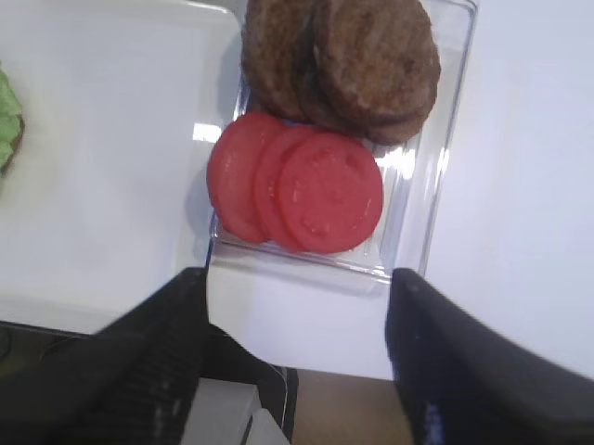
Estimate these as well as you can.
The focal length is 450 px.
**Tell me how far into the scene pixel (x=420, y=54) sits, measured from the camera.**
That's 28.8 centimeters.

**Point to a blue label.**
I can't find the blue label in this picture.

**How far back from the lens is pixel (x=238, y=157)?**
Its depth is about 26.2 centimeters.

**how far away is the tomato slices near (x=295, y=191) from the camera in this shot**
That's 27.6 centimeters.

